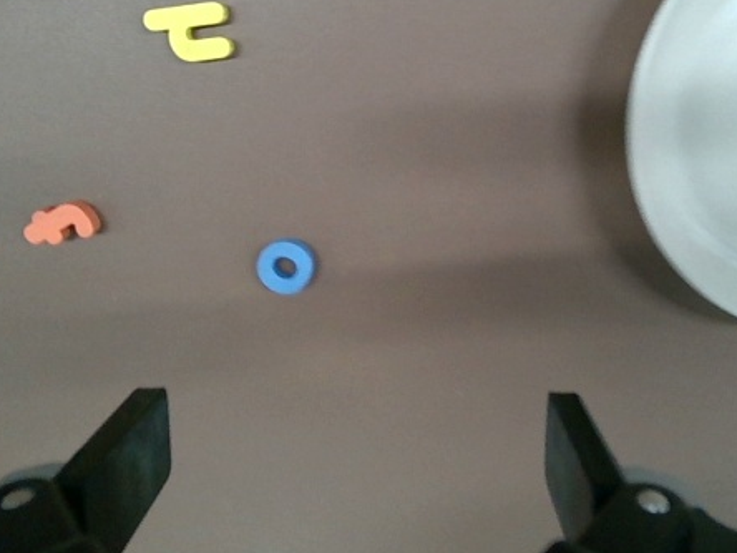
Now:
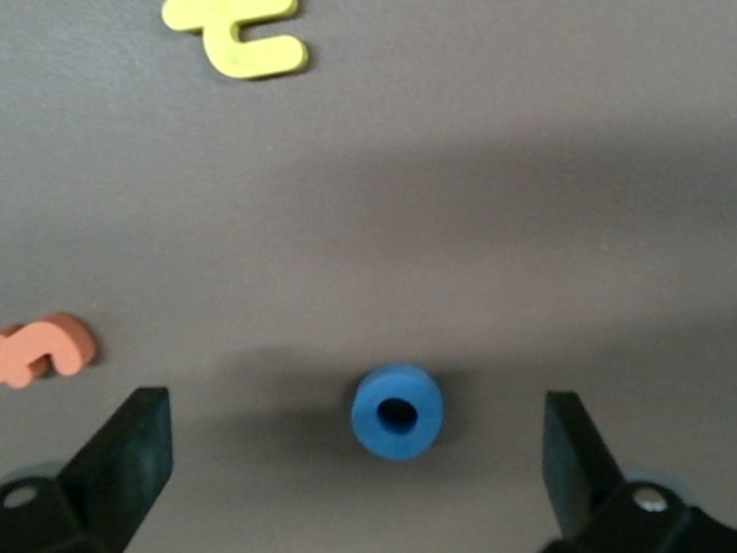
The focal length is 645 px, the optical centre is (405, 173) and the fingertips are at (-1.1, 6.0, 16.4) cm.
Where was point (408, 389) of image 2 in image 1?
[292, 252]
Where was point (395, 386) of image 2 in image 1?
[284, 249]
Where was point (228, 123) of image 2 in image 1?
[184, 88]
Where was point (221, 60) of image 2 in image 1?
[180, 50]
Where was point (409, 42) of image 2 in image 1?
[298, 41]
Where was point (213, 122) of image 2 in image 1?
[175, 87]
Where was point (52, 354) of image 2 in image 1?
[75, 224]
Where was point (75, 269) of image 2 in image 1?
[88, 173]
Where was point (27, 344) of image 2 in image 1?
[59, 217]
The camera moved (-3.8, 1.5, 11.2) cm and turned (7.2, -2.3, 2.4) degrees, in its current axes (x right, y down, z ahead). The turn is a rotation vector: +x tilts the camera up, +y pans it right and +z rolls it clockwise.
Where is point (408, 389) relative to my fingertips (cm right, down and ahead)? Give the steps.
Same point in image 1: (292, 252)
Lens distortion: small
With the camera's turn undone = (292, 252) rotated by (-7.2, 2.3, -2.4) degrees = (321, 339)
Parallax in x = 321 − 408 = -87 px
Pixels from centre = 321 − 405 = -84 px
Depth = (focal length × move right − pixels from centre × move ahead) ÷ parallax = (645 × (-3.8) − (-84) × 11.2) ÷ (-87) = (-2451 − (-940.8)) ÷ (-87) = -1510.2 ÷ (-87) = 17.4 cm
Right of the camera = (x − centre x) × depth ÷ focal length = (408 − 405) × 17.4 ÷ 645 = 0.1 cm
Down from the camera = (y − centre y) × depth ÷ focal length = (389 − 173) × 17.4 ÷ 645 = 5.8 cm
From the fingertips = (right, down, depth) − fingertips = (0.1, 5.8, 17.4) − (-1.1, 6.0, 16.4) = (1.2, -0.2, 1.0) cm
Would the fingertips close on that exact spot? maybe
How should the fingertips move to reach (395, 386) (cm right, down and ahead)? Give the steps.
Same point in image 1: (284, 249)
Lens distortion: small
With the camera's turn undone = (284, 249) rotated by (-7.2, 2.3, -2.4) degrees = (313, 337)
Parallax in x = 313 − 395 = -82 px
Pixels from centre = 313 − 405 = -92 px
Depth = (focal length × move right − pixels from centre × move ahead) ÷ parallax = (645 × (-3.8) − (-92) × 11.2) ÷ (-82) = (-2451 − (-1030.4)) ÷ (-82) = -1420.6 ÷ (-82) = 17.3 cm
Right of the camera = (x − centre x) × depth ÷ focal length = (395 − 405) × 17.3 ÷ 645 = -0.3 cm
Down from the camera = (y − centre y) × depth ÷ focal length = (386 − 173) × 17.3 ÷ 645 = 5.7 cm
From the fingertips = (right, down, depth) − fingertips = (-0.3, 5.7, 17.3) − (-1.1, 6.0, 16.4) = (0.8, -0.3, 0.9) cm
Would the fingertips close on that exact spot? maybe
